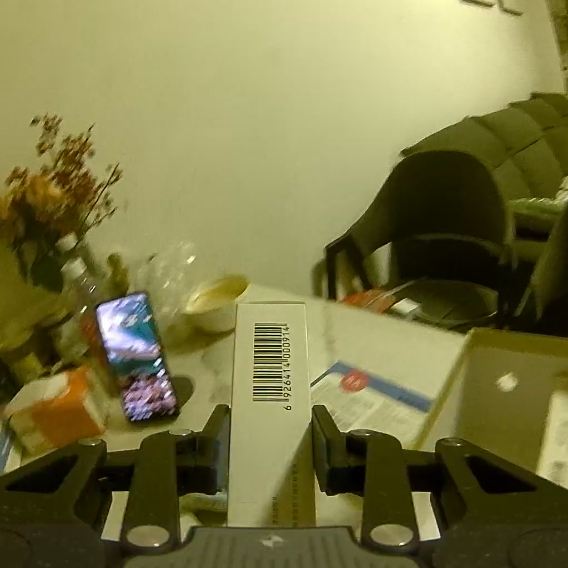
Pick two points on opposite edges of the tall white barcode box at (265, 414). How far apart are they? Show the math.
True size ≈ 2.5 cm
Opposite edges: (231, 414), (310, 414)
Size in the image = 310 - 231 = 79 px
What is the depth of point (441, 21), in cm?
138.3
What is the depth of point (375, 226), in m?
1.205
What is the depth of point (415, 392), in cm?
40.3
